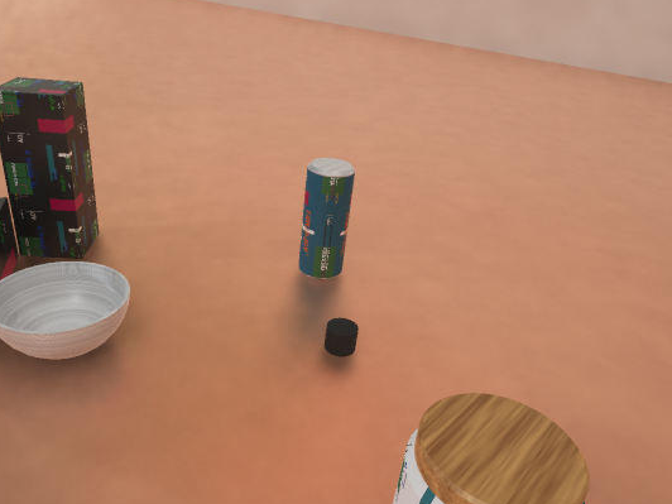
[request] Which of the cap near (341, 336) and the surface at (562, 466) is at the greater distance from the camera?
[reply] the cap near (341, 336)
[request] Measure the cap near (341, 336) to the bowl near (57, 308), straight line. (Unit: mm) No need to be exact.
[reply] ~280 millimeters
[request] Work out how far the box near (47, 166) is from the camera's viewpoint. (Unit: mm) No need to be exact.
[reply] ~595 millimeters
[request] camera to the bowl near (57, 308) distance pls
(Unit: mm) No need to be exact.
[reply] ~536 millimeters
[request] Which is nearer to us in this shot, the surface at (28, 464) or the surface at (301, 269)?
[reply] the surface at (28, 464)
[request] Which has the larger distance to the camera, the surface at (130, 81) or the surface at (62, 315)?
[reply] the surface at (130, 81)
